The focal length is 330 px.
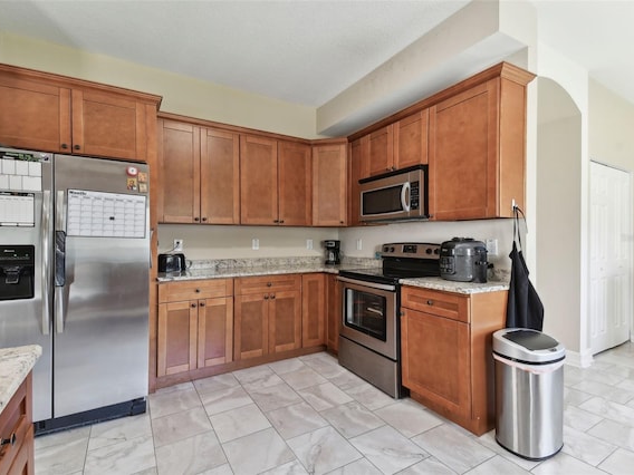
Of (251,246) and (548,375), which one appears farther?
(251,246)

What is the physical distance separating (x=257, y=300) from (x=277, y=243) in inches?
37.1

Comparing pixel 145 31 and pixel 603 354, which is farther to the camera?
pixel 603 354

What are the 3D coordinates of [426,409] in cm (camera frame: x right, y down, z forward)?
(80, 127, 245)

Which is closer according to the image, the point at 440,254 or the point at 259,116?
the point at 440,254

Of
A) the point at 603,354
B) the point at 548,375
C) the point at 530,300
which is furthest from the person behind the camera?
the point at 603,354

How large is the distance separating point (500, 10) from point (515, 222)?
4.64ft

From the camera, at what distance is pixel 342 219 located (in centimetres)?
382

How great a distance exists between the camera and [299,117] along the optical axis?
413cm

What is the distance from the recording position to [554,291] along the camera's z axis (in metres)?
3.43

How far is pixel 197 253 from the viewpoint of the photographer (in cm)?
342

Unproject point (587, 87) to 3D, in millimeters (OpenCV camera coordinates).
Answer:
(2666, -1484, 3360)

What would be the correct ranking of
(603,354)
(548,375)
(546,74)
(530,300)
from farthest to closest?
(603,354)
(546,74)
(530,300)
(548,375)

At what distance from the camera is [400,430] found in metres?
2.18

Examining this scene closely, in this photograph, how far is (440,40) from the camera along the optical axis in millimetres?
2528

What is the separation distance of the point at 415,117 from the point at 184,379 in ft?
10.1

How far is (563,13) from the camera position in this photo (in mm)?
2475

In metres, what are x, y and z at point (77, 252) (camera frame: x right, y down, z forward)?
(-1.59, 0.10, 2.11)

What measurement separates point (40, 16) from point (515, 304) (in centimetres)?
403

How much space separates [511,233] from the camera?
2.51 m

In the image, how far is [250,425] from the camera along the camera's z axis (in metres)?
2.21

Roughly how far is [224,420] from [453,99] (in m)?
2.93

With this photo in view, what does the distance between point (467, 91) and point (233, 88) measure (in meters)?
2.41
